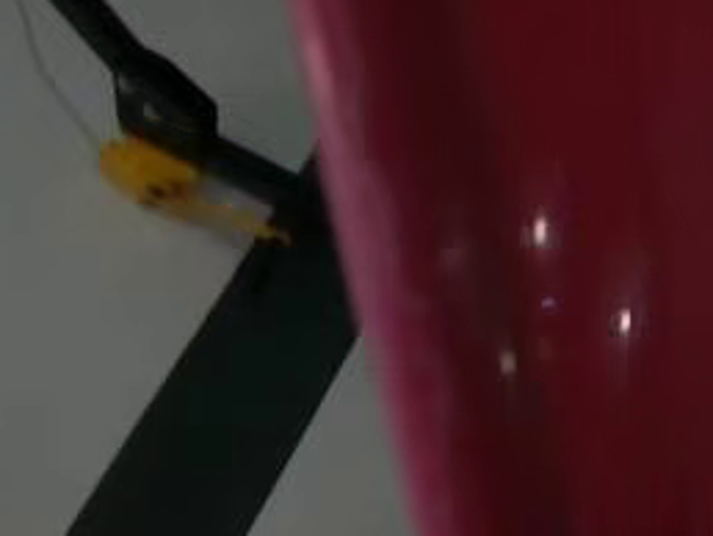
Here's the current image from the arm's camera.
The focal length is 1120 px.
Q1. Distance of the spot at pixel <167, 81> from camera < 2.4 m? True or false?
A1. true

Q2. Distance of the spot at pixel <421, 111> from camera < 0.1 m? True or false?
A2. true

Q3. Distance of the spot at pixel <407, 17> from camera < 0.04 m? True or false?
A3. false

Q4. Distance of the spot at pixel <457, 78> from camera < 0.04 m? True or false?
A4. false

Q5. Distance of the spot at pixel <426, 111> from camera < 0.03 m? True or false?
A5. false

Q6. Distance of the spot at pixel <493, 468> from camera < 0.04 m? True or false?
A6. false

